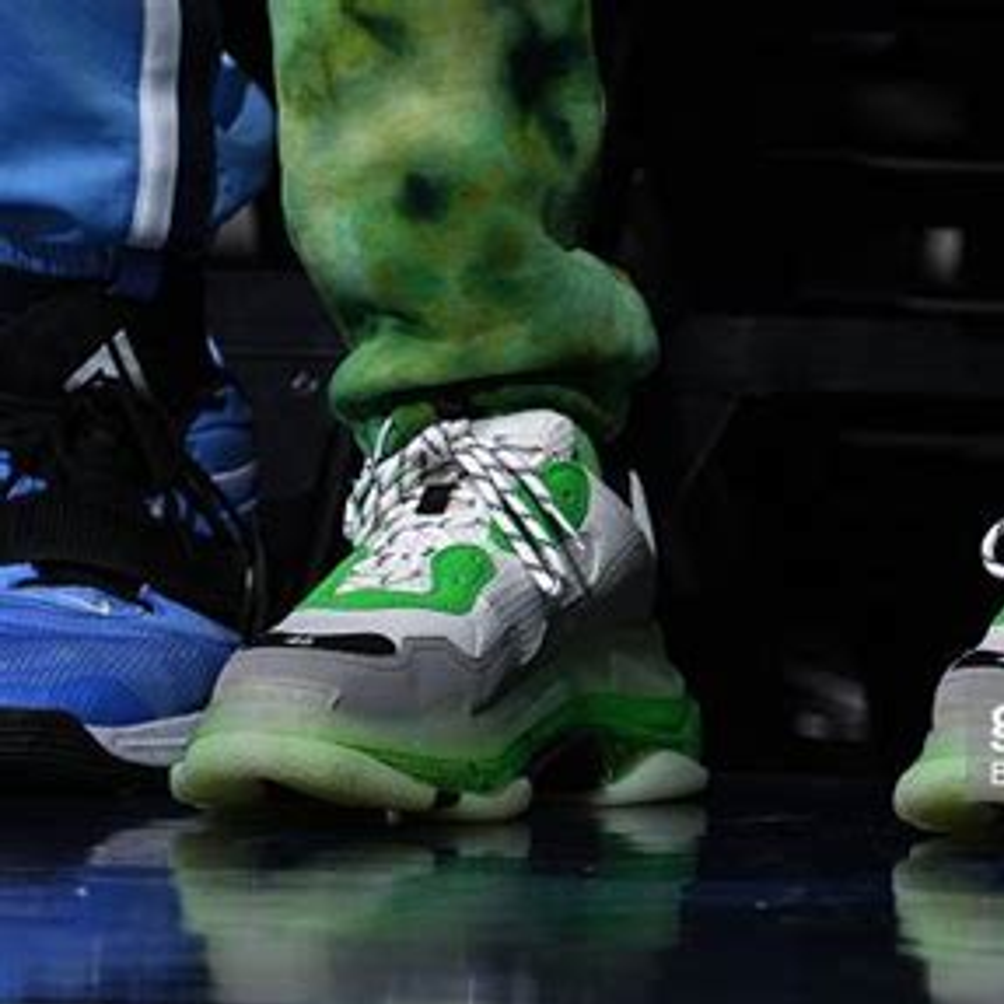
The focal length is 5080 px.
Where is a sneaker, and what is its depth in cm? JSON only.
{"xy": [460, 645], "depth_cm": 256.5}
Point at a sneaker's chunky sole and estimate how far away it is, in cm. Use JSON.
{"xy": [467, 746], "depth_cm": 256.9}
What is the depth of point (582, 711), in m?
2.696
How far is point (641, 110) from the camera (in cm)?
323.4
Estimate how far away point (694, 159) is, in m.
3.228
